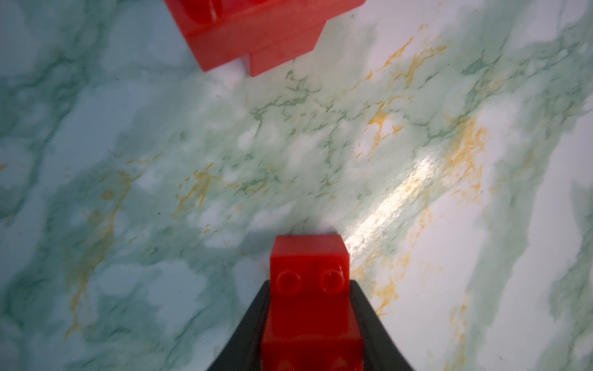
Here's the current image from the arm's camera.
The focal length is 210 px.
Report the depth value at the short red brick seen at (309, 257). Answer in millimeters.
81
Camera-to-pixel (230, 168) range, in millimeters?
95
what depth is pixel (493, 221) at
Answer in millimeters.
112
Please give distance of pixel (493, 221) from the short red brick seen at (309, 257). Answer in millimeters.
104
